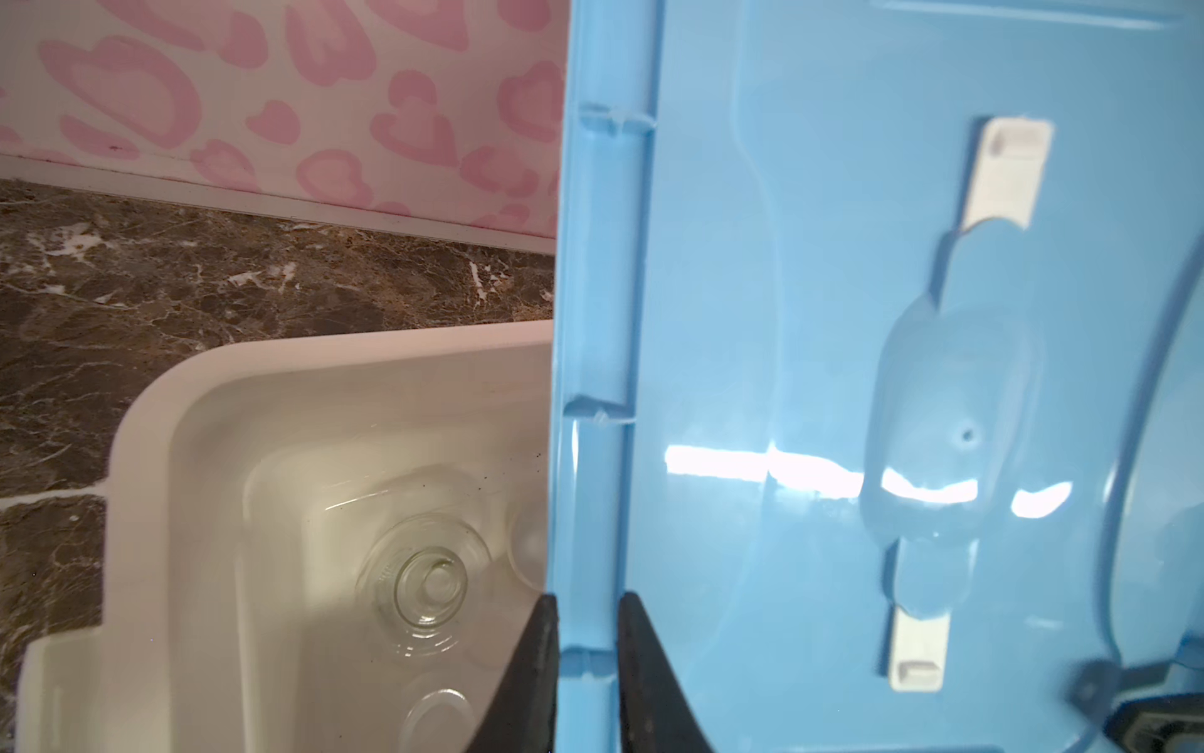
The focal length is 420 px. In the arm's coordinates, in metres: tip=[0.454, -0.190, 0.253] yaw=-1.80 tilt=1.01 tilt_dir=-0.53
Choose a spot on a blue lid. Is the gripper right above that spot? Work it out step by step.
Blue lid: pixel (880, 414)
Where the gripper would land: (578, 620)
Offset right in the picture: about 0.074 m
Offset up in the picture: about 0.045 m
Picture right, in the arm's axes = (cos(yaw), sin(yaw)) = (cos(-1.80), sin(-1.80)) = (-0.227, -0.974)
Picture up, in the arm's axes = (-sin(yaw), cos(yaw)) = (0.974, -0.227)
Move = offset right * picture right + offset up * picture up = 0.074 * (-0.227, -0.974) + 0.045 * (0.974, -0.227) = (0.027, -0.082) m
New position = tip + move = (0.454, -0.190) + (0.027, -0.082) = (0.481, -0.272) m
Length of the move = sqrt(0.027^2 + (-0.082)^2) = 0.086 m
Lined up (within 0.02 m)? 0.086 >= 0.02, so no
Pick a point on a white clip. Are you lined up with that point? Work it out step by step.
White clip: pixel (917, 636)
Where the gripper would land: (578, 620)
Offset right in the picture: about 0.106 m
Offset up in the picture: about -0.006 m
Picture right, in the arm's axes = (cos(yaw), sin(yaw)) = (cos(-1.80), sin(-1.80)) = (-0.227, -0.974)
Picture up, in the arm's axes = (-sin(yaw), cos(yaw)) = (0.974, -0.227)
Move = offset right * picture right + offset up * picture up = 0.106 * (-0.227, -0.974) + (-0.006) * (0.974, -0.227) = (-0.030, -0.102) m
New position = tip + move = (0.454, -0.190) + (-0.030, -0.102) = (0.424, -0.292) m
Length of the move = sqrt((-0.030)^2 + (-0.102)^2) = 0.106 m
Lined up (within 0.02 m)? 0.106 >= 0.02, so no
